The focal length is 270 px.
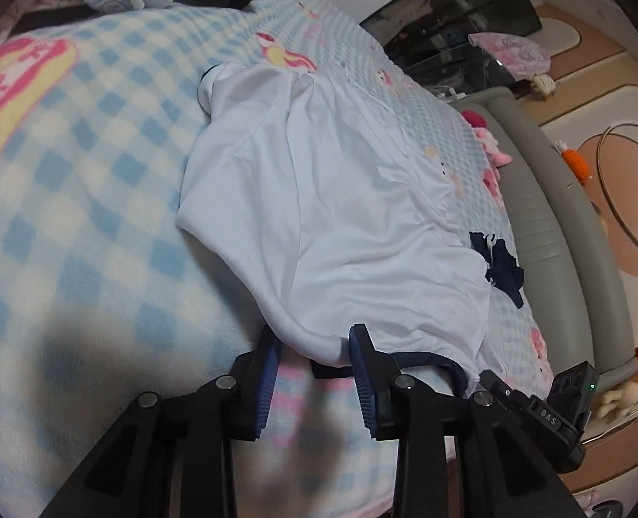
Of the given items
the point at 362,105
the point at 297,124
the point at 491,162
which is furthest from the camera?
the point at 491,162

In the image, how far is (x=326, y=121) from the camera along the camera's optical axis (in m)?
0.20

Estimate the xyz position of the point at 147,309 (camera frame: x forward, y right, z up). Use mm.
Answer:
(76, -58, -17)

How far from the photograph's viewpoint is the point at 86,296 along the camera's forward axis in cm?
6.1

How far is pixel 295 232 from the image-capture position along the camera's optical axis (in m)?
0.13

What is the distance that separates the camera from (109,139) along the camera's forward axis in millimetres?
80

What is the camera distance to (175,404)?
64 millimetres

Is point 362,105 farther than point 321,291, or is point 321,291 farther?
point 362,105

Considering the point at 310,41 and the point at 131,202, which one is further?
the point at 310,41

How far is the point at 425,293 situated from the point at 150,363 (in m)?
0.21

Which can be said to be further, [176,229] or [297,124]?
[297,124]

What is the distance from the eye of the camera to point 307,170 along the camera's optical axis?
161mm

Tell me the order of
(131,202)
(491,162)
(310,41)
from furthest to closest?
(491,162) → (310,41) → (131,202)

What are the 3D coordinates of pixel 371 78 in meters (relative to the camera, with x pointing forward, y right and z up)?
(0.541, 0.134, 0.447)

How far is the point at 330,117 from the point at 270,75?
77 mm

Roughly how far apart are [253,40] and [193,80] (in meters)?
0.15

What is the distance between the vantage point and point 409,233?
0.24 meters

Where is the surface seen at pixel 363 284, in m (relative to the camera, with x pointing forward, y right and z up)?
(0.171, 0.029, -0.016)

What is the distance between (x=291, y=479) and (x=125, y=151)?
0.17m

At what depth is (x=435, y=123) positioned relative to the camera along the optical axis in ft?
2.42

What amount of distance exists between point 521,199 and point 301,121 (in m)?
1.03

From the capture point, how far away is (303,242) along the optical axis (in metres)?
0.15
